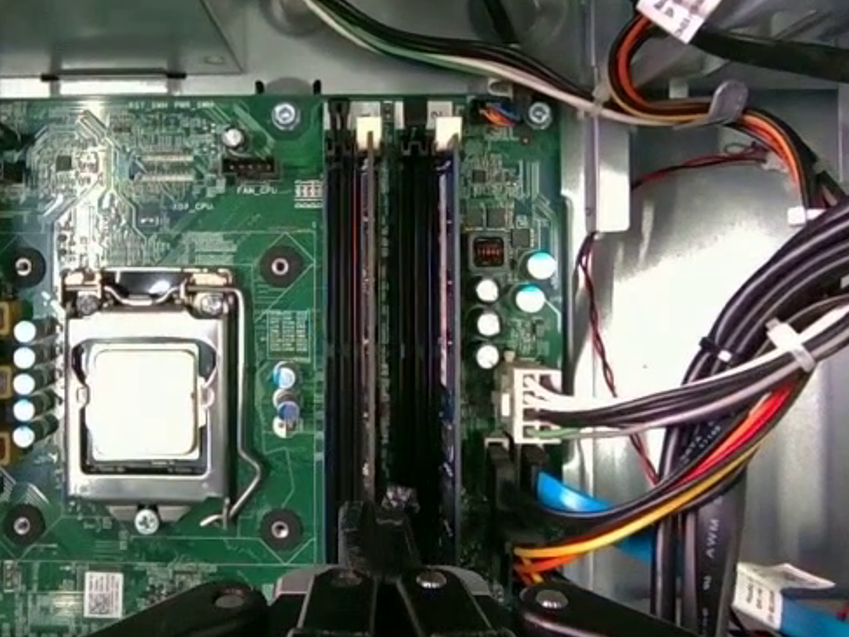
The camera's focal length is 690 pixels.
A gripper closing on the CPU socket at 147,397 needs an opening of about 49 millimetres.
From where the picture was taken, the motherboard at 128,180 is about 201 millimetres away.
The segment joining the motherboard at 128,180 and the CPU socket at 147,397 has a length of 62 millimetres.
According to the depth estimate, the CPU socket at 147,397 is 194 millimetres from the camera.
